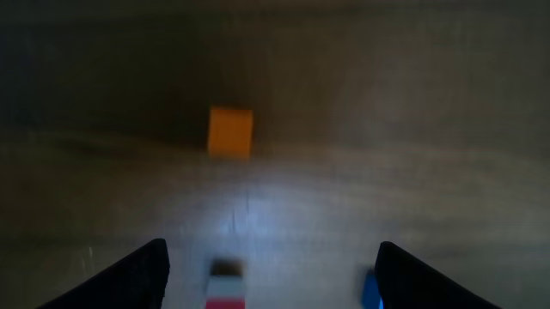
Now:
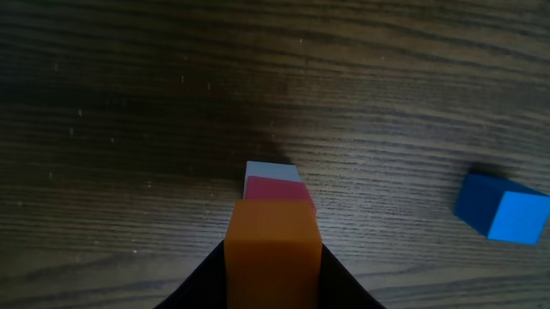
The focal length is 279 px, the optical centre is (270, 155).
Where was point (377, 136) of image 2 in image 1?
[300, 252]
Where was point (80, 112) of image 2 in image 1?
[90, 248]
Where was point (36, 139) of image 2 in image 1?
[56, 268]
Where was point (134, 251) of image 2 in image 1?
out of view
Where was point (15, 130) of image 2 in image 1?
[42, 263]
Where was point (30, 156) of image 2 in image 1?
[50, 280]
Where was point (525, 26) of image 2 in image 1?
[388, 179]
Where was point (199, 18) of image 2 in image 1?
[175, 185]
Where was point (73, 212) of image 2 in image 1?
out of view
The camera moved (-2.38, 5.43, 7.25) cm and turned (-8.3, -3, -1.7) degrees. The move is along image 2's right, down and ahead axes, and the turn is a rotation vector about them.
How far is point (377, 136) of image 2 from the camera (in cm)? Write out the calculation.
Match in image 1: (300, 252)
Lens distortion: small
Corrected for the turn = (300, 252) rotated by (8.3, 3, 1.7) degrees = (311, 210)
Shift in y = 210 - 136 = 74 px
Pixels from centre = 210 - 155 = 55 px
Depth = (focal length * move down - pixels from centre * move ahead) / shift = (279 * 5.43 - 55 * 7.25) / 74 = (1514.97 - 398.75) / 74 = 1116.22 / 74 = 15.1 cm
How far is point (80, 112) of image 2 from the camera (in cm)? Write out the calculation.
Match in image 1: (90, 248)
Lens distortion: small
Corrected for the turn = (90, 248) rotated by (8.3, 3, 1.7) degrees = (114, 198)
Shift in y = 198 - 112 = 86 px
Pixels from centre = 198 - 155 = 43 px
Depth = (focal length * move down - pixels from centre * move ahead) / shift = (279 * 5.43 - 43 * 7.25) / 86 = (1514.97 - 311.75) / 86 = 1203.22 / 86 = 14.0 cm
